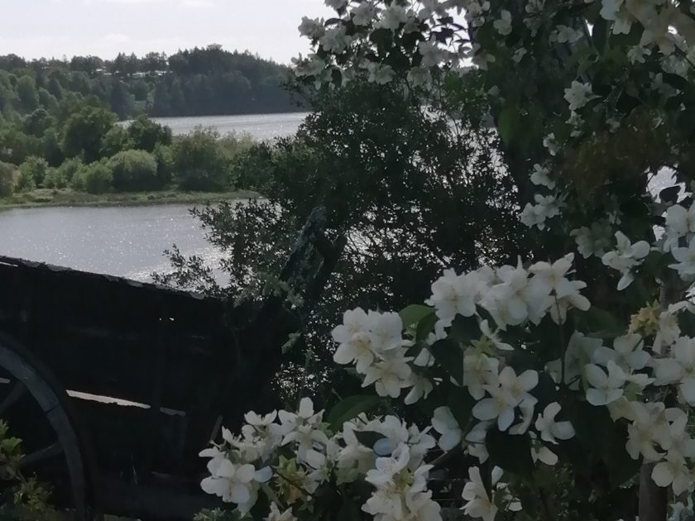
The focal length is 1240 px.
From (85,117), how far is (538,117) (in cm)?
837

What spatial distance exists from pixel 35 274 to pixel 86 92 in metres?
11.6

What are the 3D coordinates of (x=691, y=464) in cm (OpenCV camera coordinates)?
(43, 26, 164)

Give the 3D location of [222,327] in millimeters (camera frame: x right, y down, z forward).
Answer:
(-453, 245, 4479)

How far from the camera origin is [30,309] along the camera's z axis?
4311 millimetres

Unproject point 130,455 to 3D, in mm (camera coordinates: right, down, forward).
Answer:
(-780, 702, 4404)

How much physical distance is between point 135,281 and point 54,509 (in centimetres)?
102

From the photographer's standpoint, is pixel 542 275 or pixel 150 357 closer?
pixel 542 275

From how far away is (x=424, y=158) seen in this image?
5.23 metres

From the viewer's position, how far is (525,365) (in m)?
1.50

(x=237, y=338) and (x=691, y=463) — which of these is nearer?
(x=691, y=463)

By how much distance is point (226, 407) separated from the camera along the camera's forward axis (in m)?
4.52

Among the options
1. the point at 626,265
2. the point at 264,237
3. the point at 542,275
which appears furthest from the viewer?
the point at 264,237

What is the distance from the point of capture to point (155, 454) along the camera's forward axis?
442 cm

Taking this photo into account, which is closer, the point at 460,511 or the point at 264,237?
the point at 460,511

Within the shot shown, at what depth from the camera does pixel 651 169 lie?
2480 mm

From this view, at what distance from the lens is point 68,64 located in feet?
61.5

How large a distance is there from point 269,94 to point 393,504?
881 centimetres

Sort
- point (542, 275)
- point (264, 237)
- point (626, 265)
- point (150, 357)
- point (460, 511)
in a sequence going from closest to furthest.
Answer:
point (542, 275) < point (626, 265) < point (460, 511) < point (150, 357) < point (264, 237)

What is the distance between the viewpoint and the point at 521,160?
4.67 meters

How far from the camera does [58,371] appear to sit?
4386 mm

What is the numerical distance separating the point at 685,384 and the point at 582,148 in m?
0.92

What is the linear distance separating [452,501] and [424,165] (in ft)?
6.01
